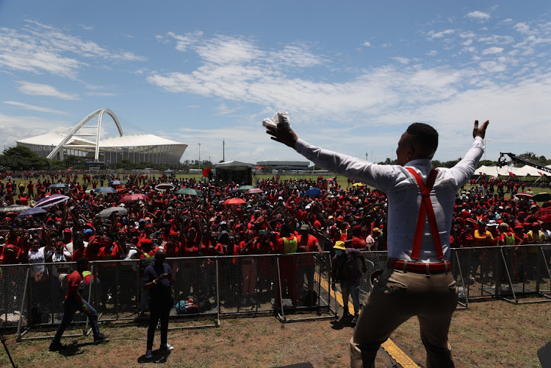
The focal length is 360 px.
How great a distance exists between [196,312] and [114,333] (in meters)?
1.49

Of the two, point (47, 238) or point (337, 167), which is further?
point (47, 238)

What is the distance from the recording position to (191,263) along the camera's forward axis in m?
7.15

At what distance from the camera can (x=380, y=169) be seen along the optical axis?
6.94 feet

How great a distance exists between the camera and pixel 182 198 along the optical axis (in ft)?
70.6

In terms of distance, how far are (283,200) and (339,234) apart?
12.5 meters

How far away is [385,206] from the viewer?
16.5m

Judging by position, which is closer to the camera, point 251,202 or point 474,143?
point 474,143

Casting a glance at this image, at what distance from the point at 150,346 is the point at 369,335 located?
14.4 ft

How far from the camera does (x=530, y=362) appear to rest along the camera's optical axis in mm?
5418

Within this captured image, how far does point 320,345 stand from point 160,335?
278 cm

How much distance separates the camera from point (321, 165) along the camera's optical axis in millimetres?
2119

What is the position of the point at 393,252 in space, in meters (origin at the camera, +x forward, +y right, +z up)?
(2.18, 0.71, -0.41)

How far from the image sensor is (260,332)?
259 inches

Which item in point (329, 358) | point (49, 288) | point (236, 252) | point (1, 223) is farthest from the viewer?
point (1, 223)

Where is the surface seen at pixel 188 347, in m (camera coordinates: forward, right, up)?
(6.02, -1.45, -2.71)

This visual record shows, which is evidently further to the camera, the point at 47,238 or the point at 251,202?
the point at 251,202

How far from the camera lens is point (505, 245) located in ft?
28.6

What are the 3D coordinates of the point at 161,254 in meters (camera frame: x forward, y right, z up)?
(5.59, -1.75, -1.08)

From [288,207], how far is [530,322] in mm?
9891

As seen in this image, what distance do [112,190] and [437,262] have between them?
23.8 metres

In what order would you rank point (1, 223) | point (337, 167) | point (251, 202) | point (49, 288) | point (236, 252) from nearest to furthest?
point (337, 167), point (49, 288), point (236, 252), point (1, 223), point (251, 202)

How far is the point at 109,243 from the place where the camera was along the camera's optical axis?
8.05 metres
